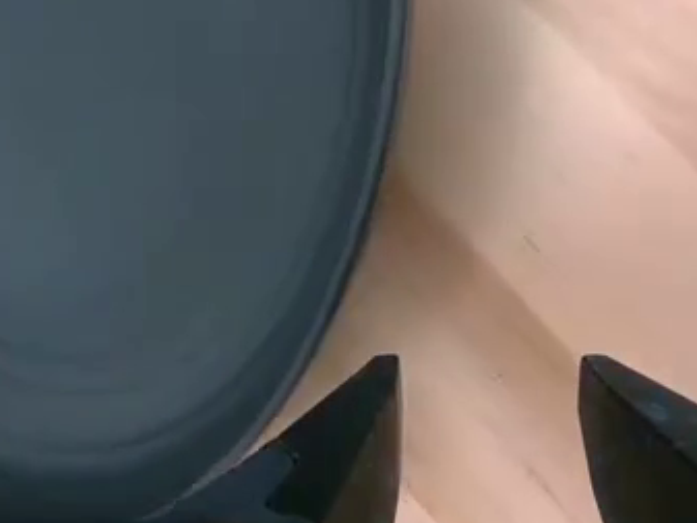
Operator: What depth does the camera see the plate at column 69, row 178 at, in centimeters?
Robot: About 18.3 centimeters.
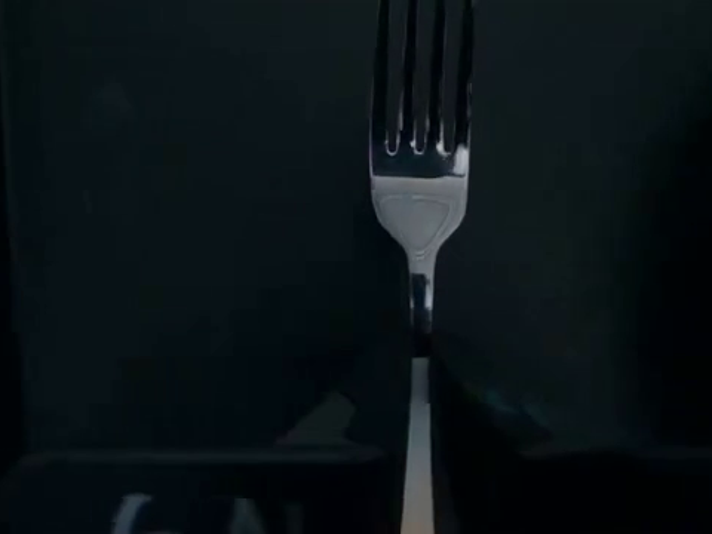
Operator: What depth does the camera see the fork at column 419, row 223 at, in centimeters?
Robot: About 10.5 centimeters.
